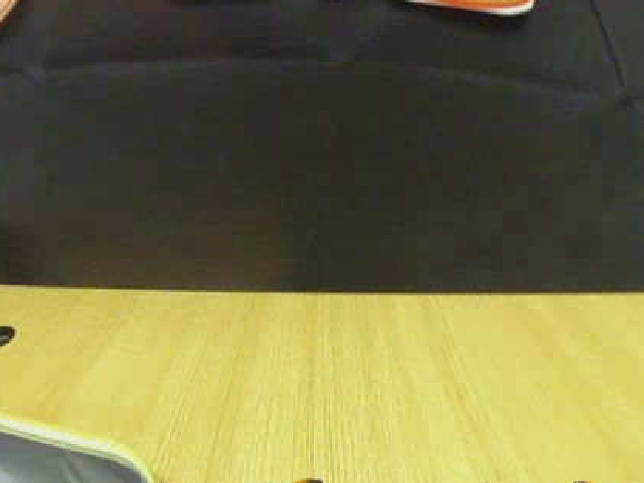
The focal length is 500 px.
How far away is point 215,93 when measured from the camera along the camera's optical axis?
0.497 metres

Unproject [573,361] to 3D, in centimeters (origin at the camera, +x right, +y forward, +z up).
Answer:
(25.5, 44.6, -14.1)

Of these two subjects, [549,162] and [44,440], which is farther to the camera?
[549,162]

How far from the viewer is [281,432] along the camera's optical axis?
1.278 ft

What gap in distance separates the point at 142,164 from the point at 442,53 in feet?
1.147

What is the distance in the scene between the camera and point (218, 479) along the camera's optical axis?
337mm

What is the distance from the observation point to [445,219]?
548 mm

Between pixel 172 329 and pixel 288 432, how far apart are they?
0.741ft

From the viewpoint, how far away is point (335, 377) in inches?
18.21

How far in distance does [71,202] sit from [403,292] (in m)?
0.440

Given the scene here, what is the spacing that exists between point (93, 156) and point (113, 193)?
57mm

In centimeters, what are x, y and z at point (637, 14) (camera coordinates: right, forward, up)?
(30.6, 39.1, 28.6)

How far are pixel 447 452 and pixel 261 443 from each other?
0.500 ft

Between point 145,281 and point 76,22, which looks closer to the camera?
point 76,22

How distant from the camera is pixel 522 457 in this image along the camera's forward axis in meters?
0.327

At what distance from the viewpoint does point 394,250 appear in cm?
57.9

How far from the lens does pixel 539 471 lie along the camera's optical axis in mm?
310

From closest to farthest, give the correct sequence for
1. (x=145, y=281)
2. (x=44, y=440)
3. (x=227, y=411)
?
(x=44, y=440) → (x=227, y=411) → (x=145, y=281)

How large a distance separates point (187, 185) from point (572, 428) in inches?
19.11

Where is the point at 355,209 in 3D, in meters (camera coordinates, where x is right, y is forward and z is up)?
(0.037, 0.556, 0.042)

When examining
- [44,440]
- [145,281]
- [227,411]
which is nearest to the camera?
[44,440]

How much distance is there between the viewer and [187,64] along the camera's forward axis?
18.93 inches
